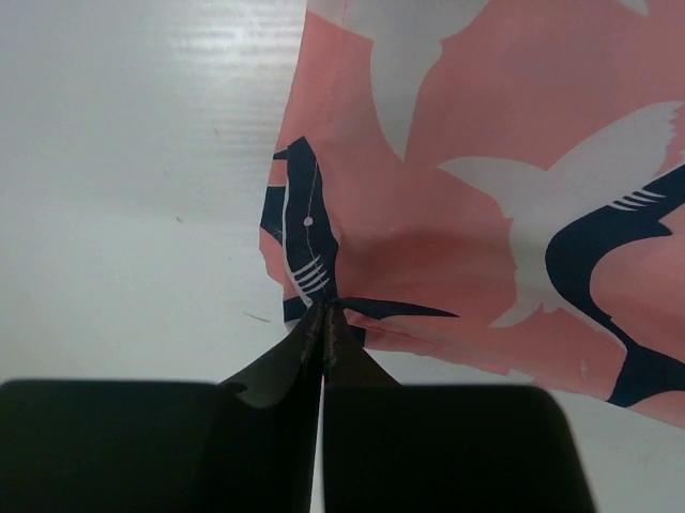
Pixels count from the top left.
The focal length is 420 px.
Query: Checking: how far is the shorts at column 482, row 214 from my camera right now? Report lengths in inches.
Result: 6.3 inches
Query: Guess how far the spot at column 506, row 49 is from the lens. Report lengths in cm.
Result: 13.1 centimetres
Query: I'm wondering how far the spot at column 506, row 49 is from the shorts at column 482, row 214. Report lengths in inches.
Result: 2.2 inches
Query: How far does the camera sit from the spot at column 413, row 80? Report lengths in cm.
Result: 14.0 centimetres
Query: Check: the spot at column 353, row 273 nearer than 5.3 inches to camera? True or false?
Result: False
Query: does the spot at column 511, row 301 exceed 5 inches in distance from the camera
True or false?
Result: True
